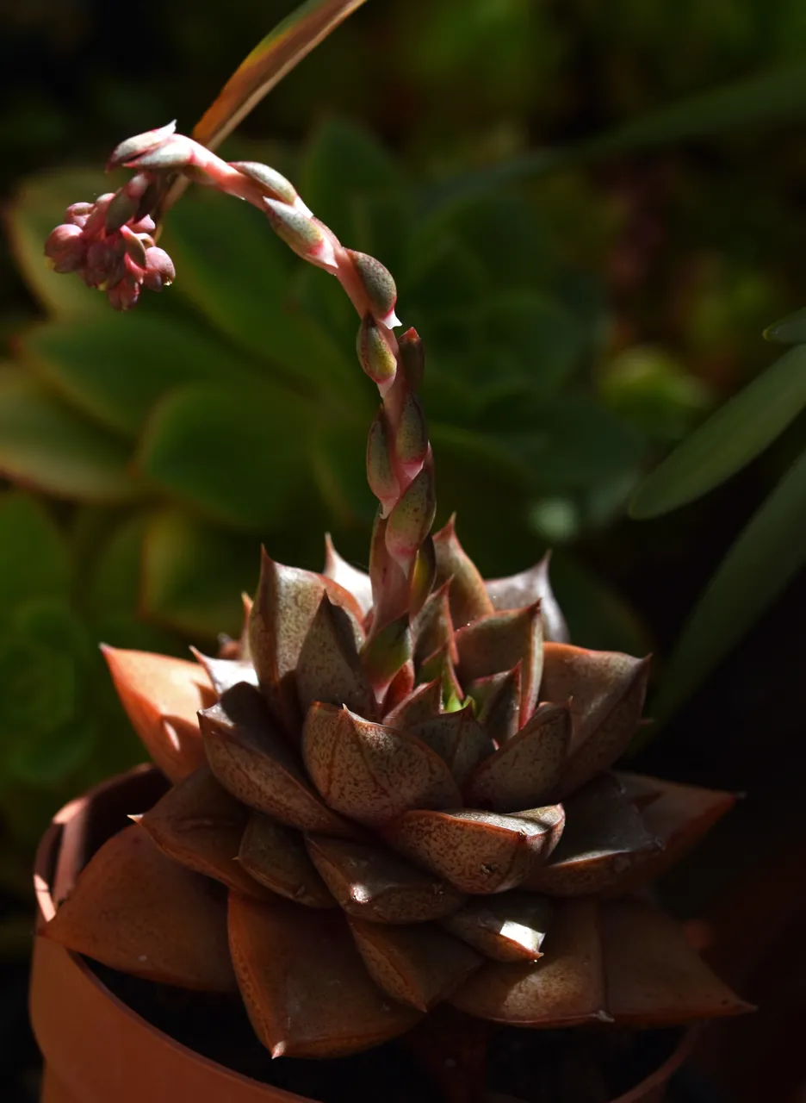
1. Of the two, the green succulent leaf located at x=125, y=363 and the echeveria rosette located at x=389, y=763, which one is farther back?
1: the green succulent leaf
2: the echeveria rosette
1
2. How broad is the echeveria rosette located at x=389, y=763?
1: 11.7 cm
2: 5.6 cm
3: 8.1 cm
3
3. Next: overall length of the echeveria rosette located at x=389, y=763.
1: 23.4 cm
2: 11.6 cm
2
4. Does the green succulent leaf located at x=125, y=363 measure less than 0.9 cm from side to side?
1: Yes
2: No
2
